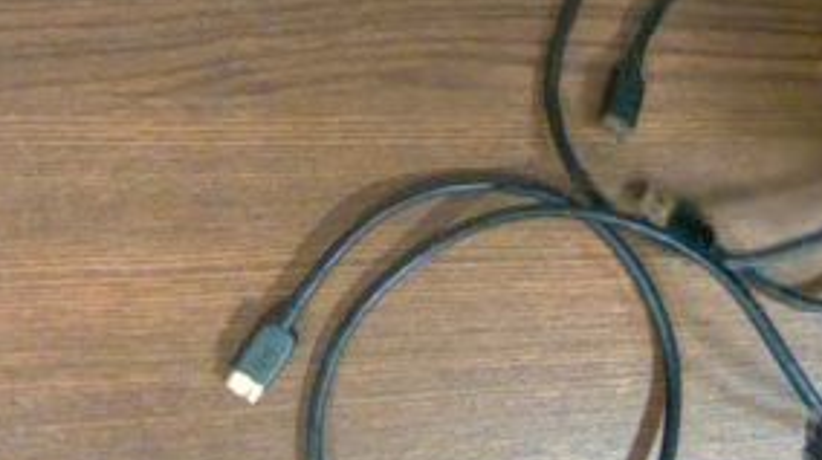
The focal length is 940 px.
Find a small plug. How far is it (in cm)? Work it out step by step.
Position in the image: (264, 351)
Edges: (237, 391), (284, 329)
Apparent size = sqrt((284 - 237)^2 + (391 - 329)^2) = 78 px
True size ≈ 2.5 cm
Distance from the camera = focal length * true size / apparent size = 940 * 2.5 / 78 = 30.1 cm
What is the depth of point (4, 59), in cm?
32.7
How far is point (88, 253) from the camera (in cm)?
31.9
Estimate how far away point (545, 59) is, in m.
0.364
